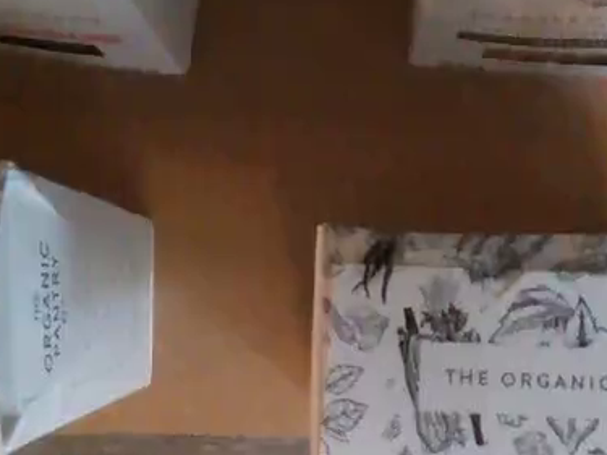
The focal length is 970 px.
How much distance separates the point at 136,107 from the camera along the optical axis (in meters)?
0.401

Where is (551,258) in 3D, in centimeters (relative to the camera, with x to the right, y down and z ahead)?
(5.3, 0.7, 20.8)

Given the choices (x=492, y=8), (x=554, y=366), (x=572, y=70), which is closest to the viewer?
(x=554, y=366)

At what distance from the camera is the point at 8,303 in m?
0.213

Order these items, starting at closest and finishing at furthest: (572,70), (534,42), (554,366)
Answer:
(554,366) < (534,42) < (572,70)

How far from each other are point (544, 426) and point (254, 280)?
0.205 meters

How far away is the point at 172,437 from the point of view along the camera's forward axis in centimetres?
46.3

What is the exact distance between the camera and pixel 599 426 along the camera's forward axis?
204 millimetres

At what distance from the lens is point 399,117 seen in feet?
1.307

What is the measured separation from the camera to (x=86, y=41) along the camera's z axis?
13.77 inches

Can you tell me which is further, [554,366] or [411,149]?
[411,149]

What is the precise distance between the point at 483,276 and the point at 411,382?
2.7 centimetres

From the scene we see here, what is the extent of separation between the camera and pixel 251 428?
39.3cm

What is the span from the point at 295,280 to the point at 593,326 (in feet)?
0.661

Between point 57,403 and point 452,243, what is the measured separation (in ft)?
0.349

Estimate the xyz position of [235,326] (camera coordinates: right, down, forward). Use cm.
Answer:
(-2.7, 4.0, 39.5)

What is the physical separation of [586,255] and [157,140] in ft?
0.757

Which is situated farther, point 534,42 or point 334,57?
point 334,57

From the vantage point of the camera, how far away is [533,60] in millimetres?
368

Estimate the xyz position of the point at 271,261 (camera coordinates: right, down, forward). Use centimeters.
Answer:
(-1.3, 1.4, 39.6)

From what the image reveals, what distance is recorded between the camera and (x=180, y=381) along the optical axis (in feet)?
1.294

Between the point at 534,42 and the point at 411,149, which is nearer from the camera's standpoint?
the point at 534,42

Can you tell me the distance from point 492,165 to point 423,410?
208 millimetres
